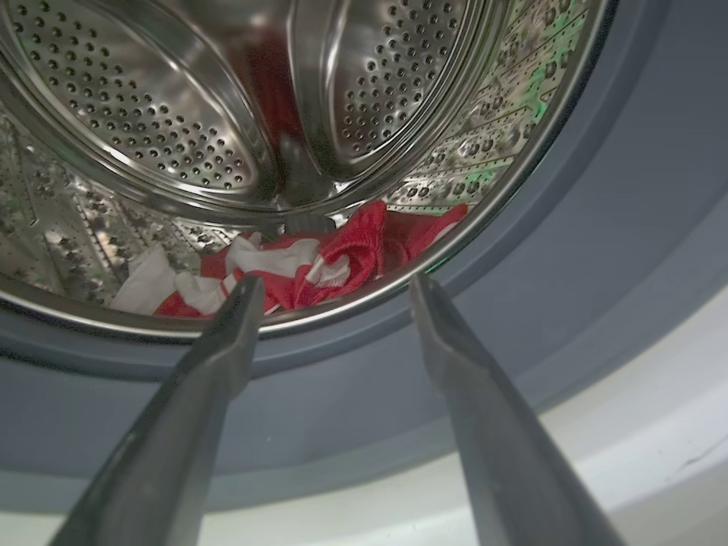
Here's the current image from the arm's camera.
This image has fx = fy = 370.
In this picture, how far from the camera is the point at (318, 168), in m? 0.486m
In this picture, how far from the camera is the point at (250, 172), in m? 0.471m
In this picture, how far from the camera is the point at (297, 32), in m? 0.381m
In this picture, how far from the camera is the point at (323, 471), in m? 0.152m
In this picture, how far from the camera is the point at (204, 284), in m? 0.300m
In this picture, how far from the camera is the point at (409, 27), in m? 0.400m
